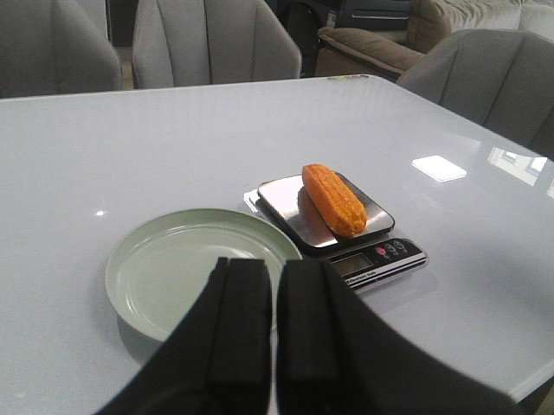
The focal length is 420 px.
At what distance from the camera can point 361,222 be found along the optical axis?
468 mm

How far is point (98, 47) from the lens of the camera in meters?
0.99

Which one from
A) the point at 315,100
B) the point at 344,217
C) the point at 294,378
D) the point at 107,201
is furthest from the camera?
the point at 315,100

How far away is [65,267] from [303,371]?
0.43 m

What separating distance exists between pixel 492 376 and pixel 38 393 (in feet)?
1.28

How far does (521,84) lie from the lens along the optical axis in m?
1.12

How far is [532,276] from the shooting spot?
0.53m

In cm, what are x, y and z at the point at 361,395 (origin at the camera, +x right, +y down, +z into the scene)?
(1.3, 3.2, 6.6)

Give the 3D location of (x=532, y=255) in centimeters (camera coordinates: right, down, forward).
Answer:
(33.7, 8.9, 56.7)

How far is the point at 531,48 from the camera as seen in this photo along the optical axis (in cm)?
109.1

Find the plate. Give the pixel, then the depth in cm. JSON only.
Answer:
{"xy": [139, 238], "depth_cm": 46.4}

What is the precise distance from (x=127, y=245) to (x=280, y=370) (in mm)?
398

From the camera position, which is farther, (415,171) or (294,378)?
(415,171)

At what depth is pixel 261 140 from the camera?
752mm

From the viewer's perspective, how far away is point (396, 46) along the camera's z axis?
1.77m

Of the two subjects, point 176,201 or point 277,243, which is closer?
point 277,243

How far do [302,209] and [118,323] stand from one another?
0.24 meters

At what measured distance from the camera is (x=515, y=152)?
848 millimetres
